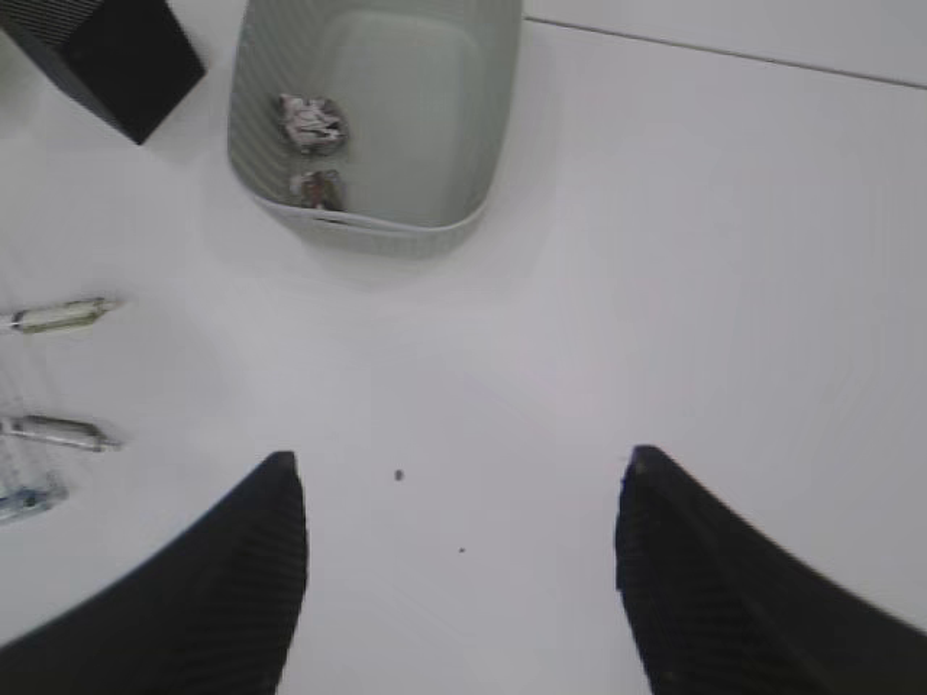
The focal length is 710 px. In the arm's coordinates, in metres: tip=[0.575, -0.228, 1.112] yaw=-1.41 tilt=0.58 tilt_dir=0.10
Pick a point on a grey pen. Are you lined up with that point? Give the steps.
Grey pen: at (47, 430)
Spot straight below the gripper: (428, 439)
Gap right in the picture ≈ -0.229 m
Gap up in the picture ≈ 0.007 m
Picture right, in the arm's axes = (cos(yaw), sin(yaw)) = (cos(-1.41), sin(-1.41)) = (0.160, -0.987)
Picture up, in the arm's axes = (-sin(yaw), cos(yaw)) = (0.987, 0.160)
Move = gap right · picture right + gap up · picture up = -0.229 · (0.160, -0.987) + 0.007 · (0.987, 0.160) = (-0.030, 0.227) m
New position = tip + move = (0.575, -0.228) + (-0.030, 0.227) = (0.545, -0.001) m
Length of the move = √((-0.030)² + 0.227²) = 0.229 m
Lined up (within 0.02 m)? 0.229 ≥ 0.02, so no
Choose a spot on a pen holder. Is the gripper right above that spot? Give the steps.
Pen holder: at (120, 57)
Spot straight below the gripper: (428, 439)
Gap right in the picture ≈ -0.181 m
Gap up in the picture ≈ 0.224 m
Picture right, in the arm's axes = (cos(yaw), sin(yaw)) = (cos(-1.41), sin(-1.41)) = (0.160, -0.987)
Picture up, in the arm's axes = (-sin(yaw), cos(yaw)) = (0.987, 0.160)
Move = gap right · picture right + gap up · picture up = -0.181 · (0.160, -0.987) + 0.224 · (0.987, 0.160) = (0.192, 0.214) m
New position = tip + move = (0.575, -0.228) + (0.192, 0.214) = (0.767, -0.014) m
Length of the move = √(0.192² + 0.214²) = 0.288 m
Lined up (within 0.02 m)? 0.288 ≥ 0.02, so no
